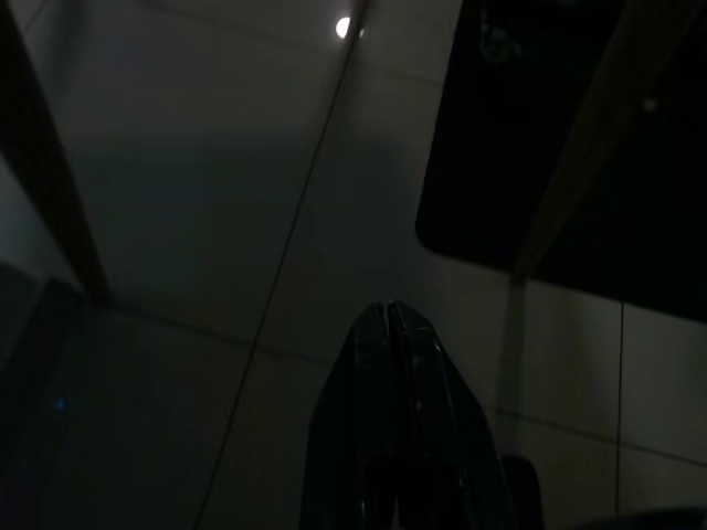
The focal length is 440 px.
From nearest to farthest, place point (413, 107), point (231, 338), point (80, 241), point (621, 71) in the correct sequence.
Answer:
point (621, 71) < point (80, 241) < point (231, 338) < point (413, 107)

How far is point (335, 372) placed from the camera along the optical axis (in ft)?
0.291

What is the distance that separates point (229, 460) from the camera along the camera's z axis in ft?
2.065

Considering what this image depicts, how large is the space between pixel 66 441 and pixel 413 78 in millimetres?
880

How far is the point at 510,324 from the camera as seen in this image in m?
0.745

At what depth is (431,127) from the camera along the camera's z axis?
87.7 cm

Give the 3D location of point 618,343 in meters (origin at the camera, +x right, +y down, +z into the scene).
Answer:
(0.451, 0.132, 0.753)

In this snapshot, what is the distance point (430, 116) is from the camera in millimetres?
887

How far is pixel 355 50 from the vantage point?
3.034 feet

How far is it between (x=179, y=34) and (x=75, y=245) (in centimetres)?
57.1

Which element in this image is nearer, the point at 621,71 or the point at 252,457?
the point at 621,71

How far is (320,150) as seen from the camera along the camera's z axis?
0.837 metres

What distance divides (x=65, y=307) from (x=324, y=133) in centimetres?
52.8

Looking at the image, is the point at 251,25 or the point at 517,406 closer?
the point at 517,406

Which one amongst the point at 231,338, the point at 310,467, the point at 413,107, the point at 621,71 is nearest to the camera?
the point at 310,467

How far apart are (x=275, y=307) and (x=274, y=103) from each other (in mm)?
413

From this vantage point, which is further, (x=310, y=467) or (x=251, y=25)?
(x=251, y=25)

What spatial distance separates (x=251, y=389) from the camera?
667mm

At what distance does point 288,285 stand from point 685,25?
57.8cm

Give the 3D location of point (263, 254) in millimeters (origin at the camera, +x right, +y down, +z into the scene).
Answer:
(-154, -21, 747)

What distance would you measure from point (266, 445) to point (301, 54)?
29.43 inches

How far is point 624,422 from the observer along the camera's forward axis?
0.705 metres

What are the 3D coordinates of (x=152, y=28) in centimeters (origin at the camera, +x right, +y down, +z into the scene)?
(-41.2, -48.9, 89.3)
